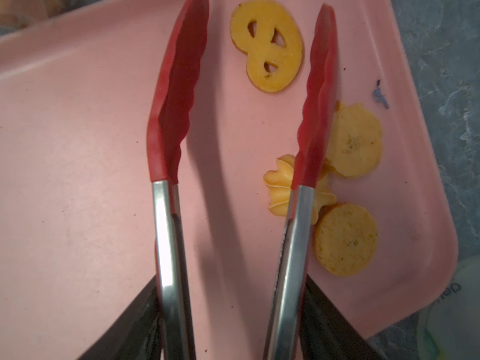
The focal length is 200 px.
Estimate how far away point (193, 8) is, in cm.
10.0
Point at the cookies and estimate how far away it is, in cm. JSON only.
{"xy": [267, 49], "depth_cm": 11.6}
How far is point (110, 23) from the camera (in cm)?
11.0
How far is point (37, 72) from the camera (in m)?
0.109
